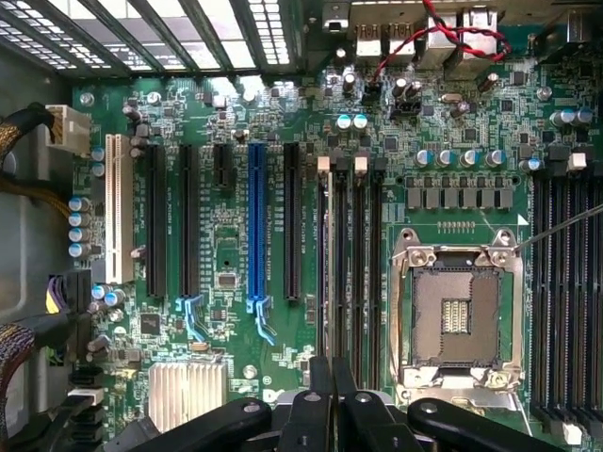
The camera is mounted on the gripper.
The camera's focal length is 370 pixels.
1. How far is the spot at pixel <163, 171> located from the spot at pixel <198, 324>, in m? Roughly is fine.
About 0.09 m.
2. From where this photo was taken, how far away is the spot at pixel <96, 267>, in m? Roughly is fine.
Approximately 0.22 m.
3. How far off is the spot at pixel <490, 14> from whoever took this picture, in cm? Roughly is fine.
18 cm from the camera.
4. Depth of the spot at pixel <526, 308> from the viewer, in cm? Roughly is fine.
21 cm.
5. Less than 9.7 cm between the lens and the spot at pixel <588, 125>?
No.
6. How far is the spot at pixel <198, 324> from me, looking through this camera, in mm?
I'd estimate 225 mm.
